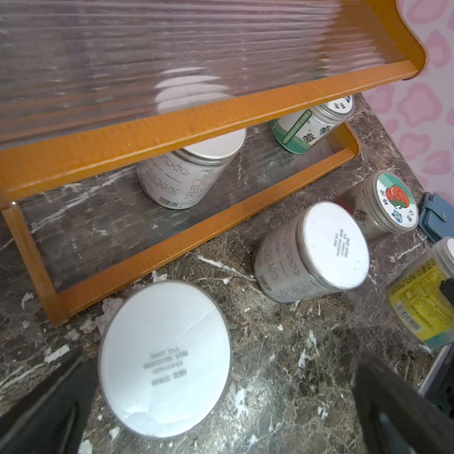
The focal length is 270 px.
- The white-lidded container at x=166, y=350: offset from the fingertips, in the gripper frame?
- left by 3.6cm; down by 6.1cm; forward by 5.3cm
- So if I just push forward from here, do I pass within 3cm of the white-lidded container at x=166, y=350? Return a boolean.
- false
